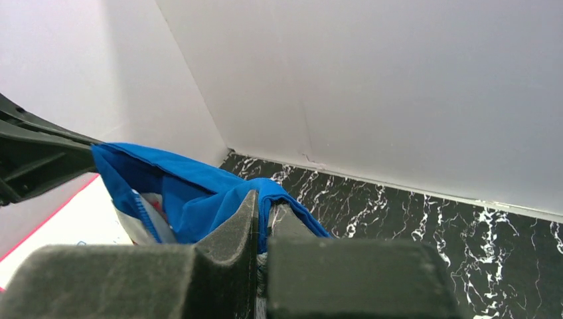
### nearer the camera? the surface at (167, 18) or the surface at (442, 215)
Measured from the camera, the closer of the surface at (167, 18) and the surface at (442, 215) is the surface at (442, 215).

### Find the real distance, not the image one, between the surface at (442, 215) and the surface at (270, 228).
Straight-line distance, the surface at (442, 215) to the surface at (270, 228): 75 centimetres.

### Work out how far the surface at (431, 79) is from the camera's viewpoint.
Seen from the camera, the surface at (431, 79) lies at a depth of 61 centimetres.

